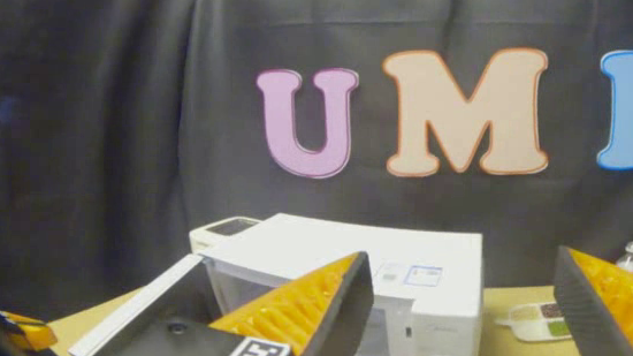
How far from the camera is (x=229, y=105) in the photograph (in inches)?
39.83

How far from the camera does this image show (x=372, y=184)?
2.937 ft

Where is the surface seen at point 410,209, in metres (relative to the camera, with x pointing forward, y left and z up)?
(0.878, -0.223, -0.088)

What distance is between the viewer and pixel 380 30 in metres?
0.790

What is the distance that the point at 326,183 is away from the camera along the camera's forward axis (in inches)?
36.97

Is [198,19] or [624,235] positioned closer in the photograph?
[624,235]

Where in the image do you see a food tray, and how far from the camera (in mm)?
(541, 323), 579 mm

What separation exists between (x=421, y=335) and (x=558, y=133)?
0.615 m

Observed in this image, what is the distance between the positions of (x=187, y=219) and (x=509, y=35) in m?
1.118

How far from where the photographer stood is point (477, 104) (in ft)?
2.474

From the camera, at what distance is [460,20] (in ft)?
2.372

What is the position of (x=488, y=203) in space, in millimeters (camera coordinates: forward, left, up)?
(803, -397, -79)

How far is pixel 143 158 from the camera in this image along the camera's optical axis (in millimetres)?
1114

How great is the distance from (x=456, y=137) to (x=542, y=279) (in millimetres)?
482

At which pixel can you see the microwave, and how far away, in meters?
[406, 304], 0.437 meters

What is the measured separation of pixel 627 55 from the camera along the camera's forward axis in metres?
0.575

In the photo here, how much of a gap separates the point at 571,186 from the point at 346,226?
1.733 feet

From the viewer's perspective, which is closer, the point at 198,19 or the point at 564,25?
the point at 564,25

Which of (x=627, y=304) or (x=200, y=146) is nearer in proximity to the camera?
(x=627, y=304)
